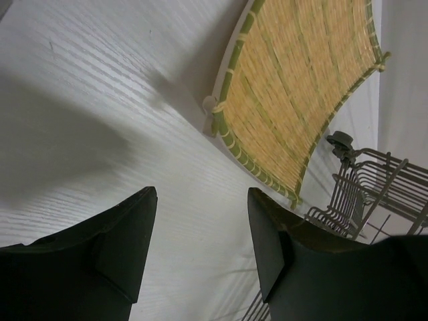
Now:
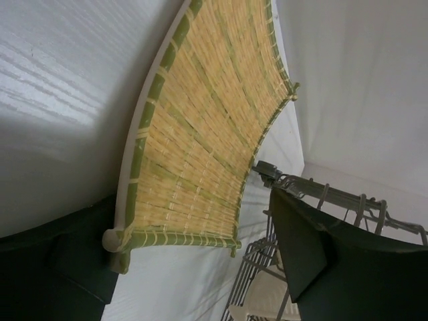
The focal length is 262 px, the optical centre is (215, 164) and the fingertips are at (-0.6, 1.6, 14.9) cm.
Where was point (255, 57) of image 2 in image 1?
[346, 13]
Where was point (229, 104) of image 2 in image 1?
[313, 54]
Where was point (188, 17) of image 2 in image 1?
out of view
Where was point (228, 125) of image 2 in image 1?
[308, 75]
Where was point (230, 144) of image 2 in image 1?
[307, 96]
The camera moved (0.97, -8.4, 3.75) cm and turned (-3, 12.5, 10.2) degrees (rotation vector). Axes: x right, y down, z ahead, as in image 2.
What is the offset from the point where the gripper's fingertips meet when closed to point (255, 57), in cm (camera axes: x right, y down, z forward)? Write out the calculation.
Match in image 1: (346, 13)
Lens distortion: small
Without the rotation = (346, 13) rotated by (3, -12.5, -10.2) degrees = (256, -10)
Parallax in y = -10 - 57 = -67 px
Pixels from centre = -10 - 164 = -174 px
Depth = (focal length * move down - pixels from centre * move ahead) / parallax = (262 * (-8.4) - (-174) * 3.75) / (-67) = (-2200.8 - (-652.5)) / (-67) = -1548.3 / (-67) = 23.1 cm
Right of the camera = (x - centre x) * depth / focal length = (255 - 215) * 23.1 / 262 = 3.5 cm
Down from the camera = (y - centre y) * depth / focal length = (57 - 164) * 23.1 / 262 = -9.4 cm
From the fingertips = (right, down, depth) - fingertips = (3.5, -9.4, 23.1) - (-0.6, 1.6, 14.9) = (4.1, -11.0, 8.2) cm
If I closed now, would that point be between the fingertips? no
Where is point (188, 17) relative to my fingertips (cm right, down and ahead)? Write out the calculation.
Match in image 1: out of view, so can't triangulate
Depth ≈ 13.7 cm
Right of the camera = (x - centre x) * depth / focal length = (188 - 215) * 13.7 / 262 = -1.4 cm
Down from the camera = (y - centre y) * depth / focal length = (17 - 164) * 13.7 / 262 = -7.7 cm
From the fingertips = (right, down, depth) - fingertips = (-1.4, -7.7, 13.7) - (-0.6, 1.6, 14.9) = (-0.8, -9.3, -1.2) cm
If I closed now, would that point be between the fingertips? no
